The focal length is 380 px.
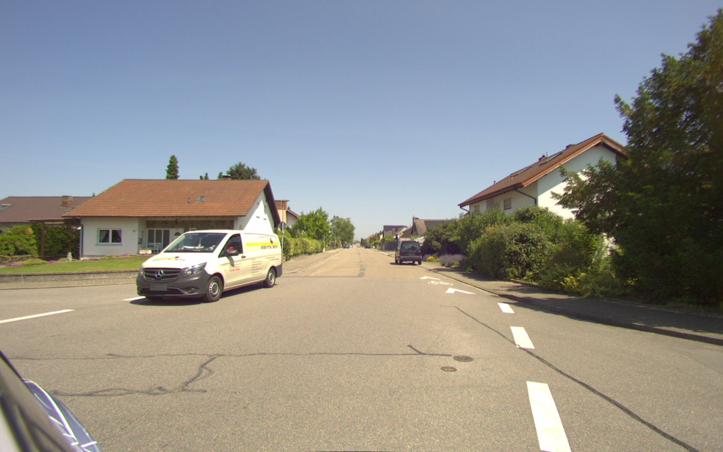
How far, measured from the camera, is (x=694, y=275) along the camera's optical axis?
8.23m

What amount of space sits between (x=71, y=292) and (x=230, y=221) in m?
20.6

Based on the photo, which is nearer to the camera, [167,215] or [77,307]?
[77,307]

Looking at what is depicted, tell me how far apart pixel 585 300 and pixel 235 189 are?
104 ft

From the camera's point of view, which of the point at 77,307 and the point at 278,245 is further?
the point at 278,245

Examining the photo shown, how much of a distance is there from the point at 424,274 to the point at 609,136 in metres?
15.7

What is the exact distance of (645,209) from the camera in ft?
32.9

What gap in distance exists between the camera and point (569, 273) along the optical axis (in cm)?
1110

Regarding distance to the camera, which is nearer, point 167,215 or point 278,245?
point 278,245

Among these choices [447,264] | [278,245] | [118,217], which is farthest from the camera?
[118,217]

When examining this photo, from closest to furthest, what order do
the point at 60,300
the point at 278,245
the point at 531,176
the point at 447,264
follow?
the point at 60,300 → the point at 278,245 → the point at 531,176 → the point at 447,264

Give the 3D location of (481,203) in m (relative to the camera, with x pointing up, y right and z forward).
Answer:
(1.80, 11.29, 33.79)

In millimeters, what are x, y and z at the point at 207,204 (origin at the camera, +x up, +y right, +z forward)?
(1691, -12782, 32338)

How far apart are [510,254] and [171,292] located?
12.5 m

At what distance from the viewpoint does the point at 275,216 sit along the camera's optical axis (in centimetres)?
4307

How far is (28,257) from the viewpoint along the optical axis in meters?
30.1

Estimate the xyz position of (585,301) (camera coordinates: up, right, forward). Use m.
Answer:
(-1.90, 5.81, 9.51)

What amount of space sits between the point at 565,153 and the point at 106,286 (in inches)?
1050

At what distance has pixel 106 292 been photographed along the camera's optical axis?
38.5 ft

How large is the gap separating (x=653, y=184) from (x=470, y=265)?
11.8 meters

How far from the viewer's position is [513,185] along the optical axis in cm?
2501

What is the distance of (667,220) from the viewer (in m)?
8.83

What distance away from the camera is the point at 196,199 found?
33.2 metres
